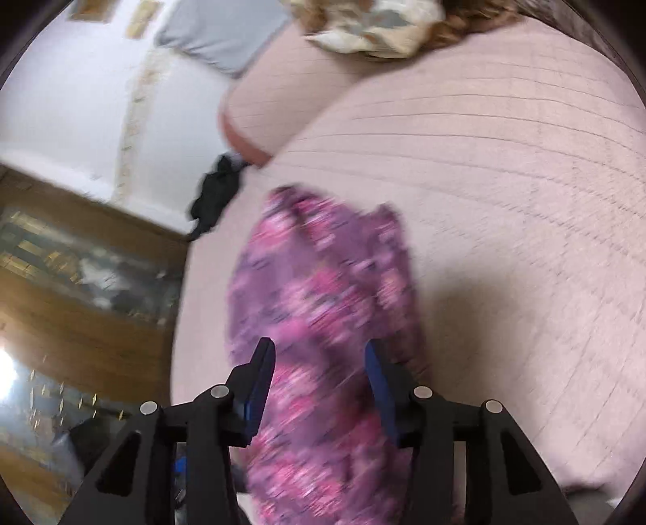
Point (164, 148) lies at roughly eighty-three centimetres from the camera.
In this image, the depth of point (415, 122) is roughly twenty-four centimetres.
Point (227, 242) is at a depth of sixty-one centimetres.
Checking point (515, 334) against point (456, 181), the farther from the camera turns out to be point (456, 181).
The range from the camera to point (370, 196) is twenty-seven centimetres.
